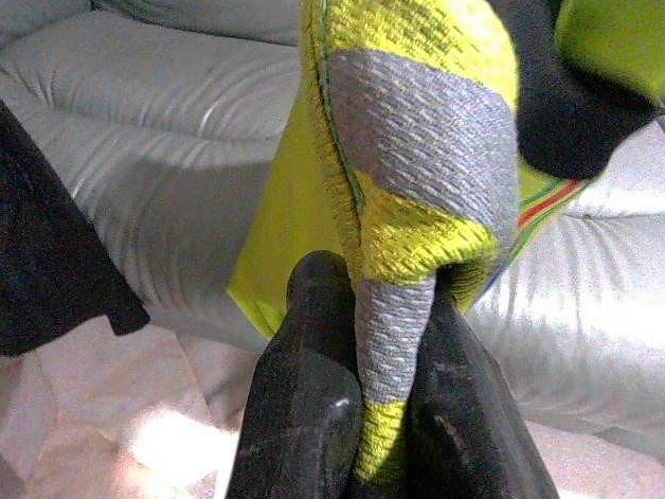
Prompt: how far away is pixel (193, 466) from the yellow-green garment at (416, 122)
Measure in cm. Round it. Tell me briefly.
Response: The yellow-green garment at (416, 122) and pixel (193, 466) are 80 cm apart.

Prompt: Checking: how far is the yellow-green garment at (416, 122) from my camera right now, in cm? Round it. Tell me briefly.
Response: The yellow-green garment at (416, 122) lies at roughly 6 cm from the camera.

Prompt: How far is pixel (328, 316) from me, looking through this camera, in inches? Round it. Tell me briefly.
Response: The estimated depth of pixel (328, 316) from the camera is 3 in.

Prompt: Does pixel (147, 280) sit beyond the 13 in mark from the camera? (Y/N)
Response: Y

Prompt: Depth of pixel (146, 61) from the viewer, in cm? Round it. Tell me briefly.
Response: From where the picture was taken, pixel (146, 61) is about 66 cm away.

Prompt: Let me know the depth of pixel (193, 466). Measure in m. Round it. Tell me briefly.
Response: From where the picture was taken, pixel (193, 466) is about 0.72 m away.

